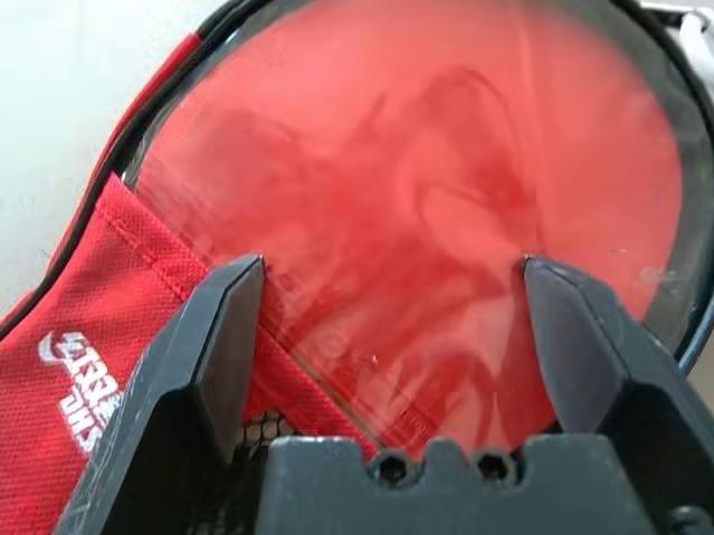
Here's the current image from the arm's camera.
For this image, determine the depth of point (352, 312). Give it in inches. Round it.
5
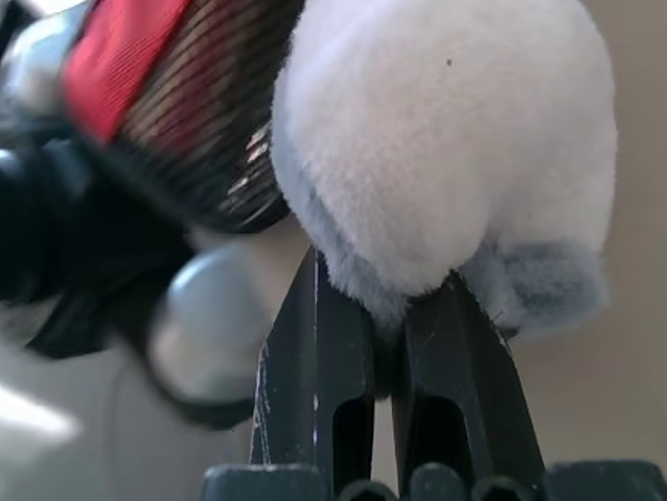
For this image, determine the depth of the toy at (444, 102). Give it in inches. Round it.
4
